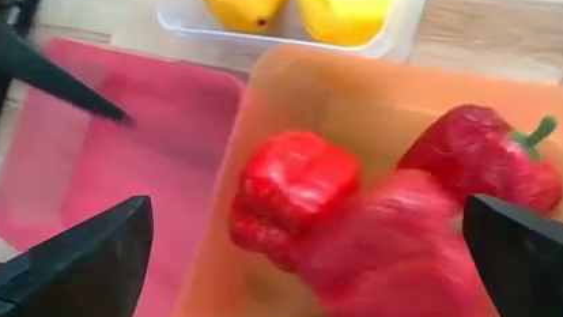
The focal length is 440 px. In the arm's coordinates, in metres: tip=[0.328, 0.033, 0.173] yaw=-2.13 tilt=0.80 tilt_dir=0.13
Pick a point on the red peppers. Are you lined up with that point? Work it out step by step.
Red peppers: at (397, 252)
Where the gripper would land if lowered straight down: (423, 226)
Offset right in the picture ≈ -0.012 m
Offset up in the picture ≈ -0.011 m
Picture right, in the arm's axes = (cos(yaw), sin(yaw)) = (cos(-2.13), sin(-2.13)) = (-0.531, -0.848)
Picture up, in the arm's axes = (-sin(yaw), cos(yaw)) = (0.848, -0.531)
Move = offset right × picture right + offset up × picture up = -0.012 × (-0.531, -0.848) + (-0.011) × (0.848, -0.531) = (-0.003, 0.016) m
Target = tip + move = (0.328, 0.033) + (-0.003, 0.016) = (0.325, 0.049) m
Distance to move = √((-0.003)² + 0.016²) = 0.016 m
Lined up (within 0.02 m)? 0.016 < 0.02, so yes
